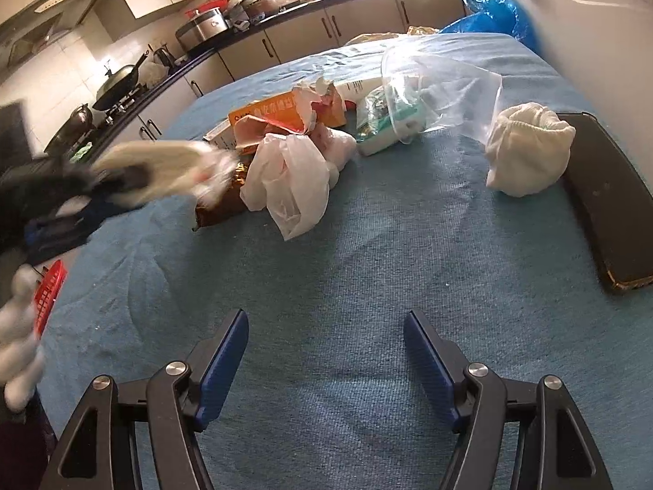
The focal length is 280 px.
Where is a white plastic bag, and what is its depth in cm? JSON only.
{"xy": [288, 175], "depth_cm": 14.9}
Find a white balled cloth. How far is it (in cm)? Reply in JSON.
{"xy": [529, 143], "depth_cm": 11.3}
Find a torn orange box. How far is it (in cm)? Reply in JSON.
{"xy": [279, 108], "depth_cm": 22.8}
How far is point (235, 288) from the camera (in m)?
0.17
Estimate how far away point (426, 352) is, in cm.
8.4
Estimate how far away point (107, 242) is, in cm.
29.6
